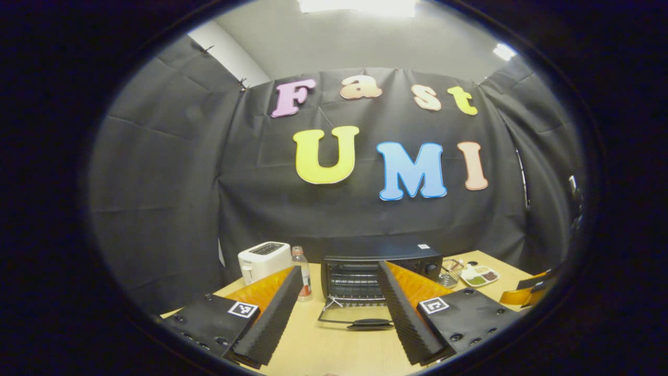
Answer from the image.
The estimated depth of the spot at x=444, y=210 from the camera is 0.714 meters.
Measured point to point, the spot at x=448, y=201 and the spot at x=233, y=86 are 1.711 meters apart.
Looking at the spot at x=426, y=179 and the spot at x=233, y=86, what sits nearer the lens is the spot at x=426, y=179.
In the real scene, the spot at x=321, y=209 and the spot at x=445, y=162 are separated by 0.708 meters, point to point.
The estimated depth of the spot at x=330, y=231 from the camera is 0.785 meters.
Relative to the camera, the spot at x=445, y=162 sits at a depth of 0.734 meters.
